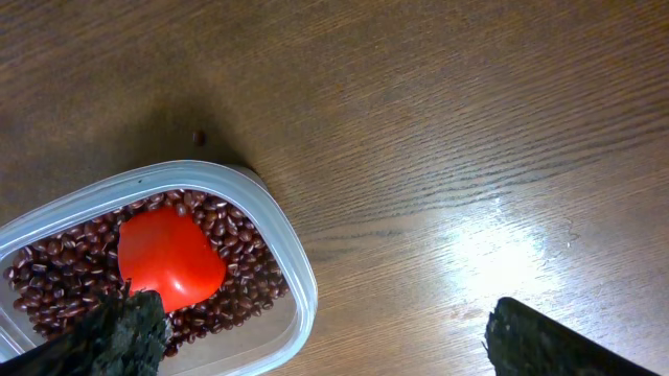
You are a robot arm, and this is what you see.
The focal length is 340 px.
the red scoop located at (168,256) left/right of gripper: left
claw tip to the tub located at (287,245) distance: 6.1 cm
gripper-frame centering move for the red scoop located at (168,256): left by 8.2 cm, down by 3.0 cm
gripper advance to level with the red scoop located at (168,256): 6.7 cm
